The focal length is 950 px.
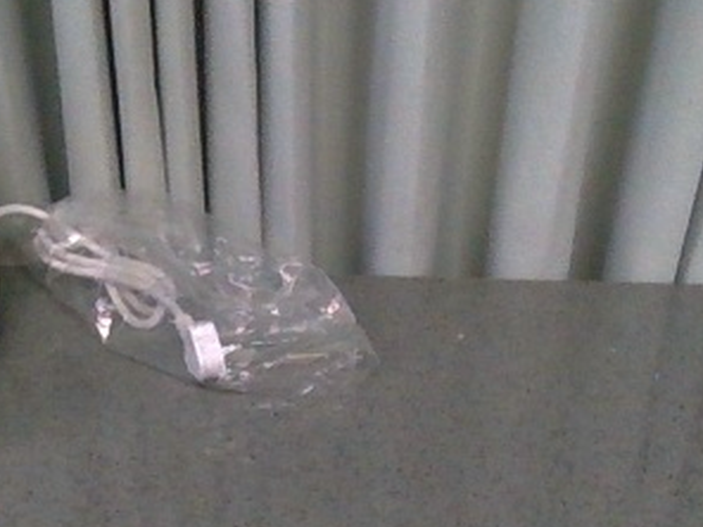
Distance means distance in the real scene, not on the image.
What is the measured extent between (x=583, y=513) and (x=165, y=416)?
0.223m

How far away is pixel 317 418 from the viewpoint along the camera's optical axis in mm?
509

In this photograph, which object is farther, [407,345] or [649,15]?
[649,15]

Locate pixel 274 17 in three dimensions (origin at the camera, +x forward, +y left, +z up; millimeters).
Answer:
(596, 48, 149)

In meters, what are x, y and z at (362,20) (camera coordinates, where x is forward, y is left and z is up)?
(0.635, -0.006, 0.157)

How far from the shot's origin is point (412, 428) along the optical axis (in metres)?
0.506

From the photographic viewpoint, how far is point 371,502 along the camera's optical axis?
1.463 feet

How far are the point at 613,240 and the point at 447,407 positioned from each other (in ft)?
0.801

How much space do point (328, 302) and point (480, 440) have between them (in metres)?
0.121

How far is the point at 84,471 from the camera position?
0.457 metres

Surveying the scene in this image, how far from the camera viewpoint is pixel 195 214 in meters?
0.633

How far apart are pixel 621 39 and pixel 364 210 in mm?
204

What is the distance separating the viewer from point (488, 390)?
54.4 cm

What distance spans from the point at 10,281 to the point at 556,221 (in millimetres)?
381

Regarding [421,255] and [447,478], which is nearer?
[447,478]

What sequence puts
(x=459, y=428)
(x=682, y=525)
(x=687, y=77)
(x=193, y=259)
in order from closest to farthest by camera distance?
1. (x=682, y=525)
2. (x=459, y=428)
3. (x=193, y=259)
4. (x=687, y=77)

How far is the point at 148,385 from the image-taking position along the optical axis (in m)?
0.532

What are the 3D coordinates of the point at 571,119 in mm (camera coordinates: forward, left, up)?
(636, -143, 92)

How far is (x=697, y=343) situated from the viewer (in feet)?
1.994

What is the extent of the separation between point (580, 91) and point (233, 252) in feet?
0.804

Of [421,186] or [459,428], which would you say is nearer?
[459,428]

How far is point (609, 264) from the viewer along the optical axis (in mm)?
711

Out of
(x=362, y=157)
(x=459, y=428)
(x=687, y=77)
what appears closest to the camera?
(x=459, y=428)
